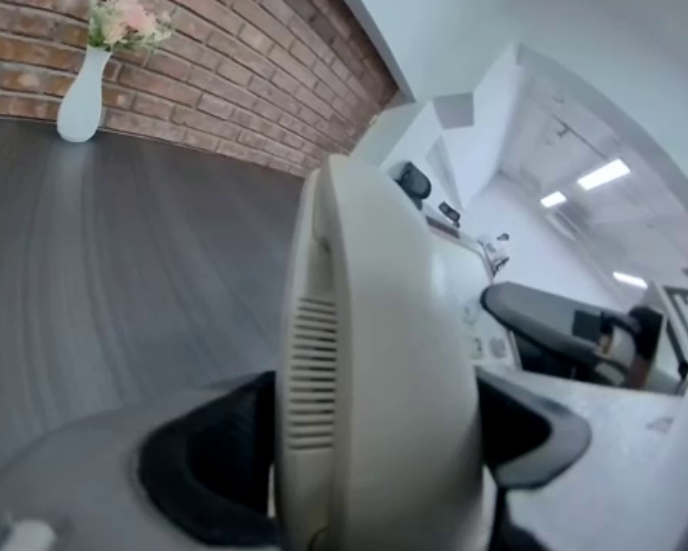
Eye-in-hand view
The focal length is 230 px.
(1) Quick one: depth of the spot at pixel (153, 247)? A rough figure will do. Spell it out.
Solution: Thirty-one centimetres
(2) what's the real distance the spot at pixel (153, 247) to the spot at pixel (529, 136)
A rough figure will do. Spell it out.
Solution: Four hundred sixty-six centimetres
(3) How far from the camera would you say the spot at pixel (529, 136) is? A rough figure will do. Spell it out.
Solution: Two hundred seventy-two centimetres
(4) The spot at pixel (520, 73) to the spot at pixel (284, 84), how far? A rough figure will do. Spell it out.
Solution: Two hundred eighty-five centimetres
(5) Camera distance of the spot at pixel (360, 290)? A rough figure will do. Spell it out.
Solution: Eight centimetres
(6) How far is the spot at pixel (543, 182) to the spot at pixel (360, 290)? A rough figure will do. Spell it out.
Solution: Five hundred seventy-one centimetres
